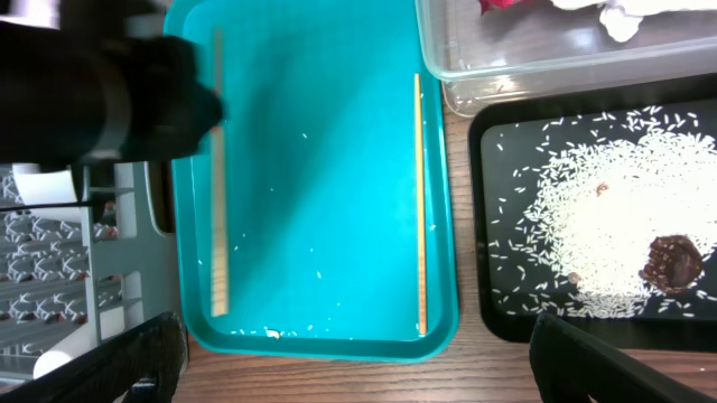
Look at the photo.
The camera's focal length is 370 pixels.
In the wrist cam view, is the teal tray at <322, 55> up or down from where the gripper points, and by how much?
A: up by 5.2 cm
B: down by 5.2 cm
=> A: up by 5.2 cm
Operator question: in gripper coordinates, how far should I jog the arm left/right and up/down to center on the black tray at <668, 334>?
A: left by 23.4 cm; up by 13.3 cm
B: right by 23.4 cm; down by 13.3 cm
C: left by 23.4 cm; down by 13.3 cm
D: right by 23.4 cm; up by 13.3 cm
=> B: right by 23.4 cm; down by 13.3 cm
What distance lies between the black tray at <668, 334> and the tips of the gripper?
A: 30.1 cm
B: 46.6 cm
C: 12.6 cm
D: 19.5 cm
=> A: 30.1 cm
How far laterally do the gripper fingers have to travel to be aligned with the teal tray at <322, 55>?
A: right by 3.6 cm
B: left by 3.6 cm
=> B: left by 3.6 cm
